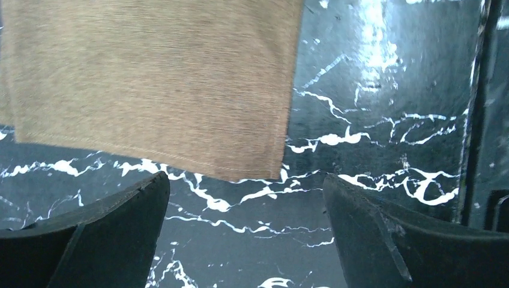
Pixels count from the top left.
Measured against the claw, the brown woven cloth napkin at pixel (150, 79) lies left.
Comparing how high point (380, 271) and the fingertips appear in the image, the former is lower.
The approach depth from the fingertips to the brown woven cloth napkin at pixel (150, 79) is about 99 mm.
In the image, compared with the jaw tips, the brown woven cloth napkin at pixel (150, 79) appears higher.
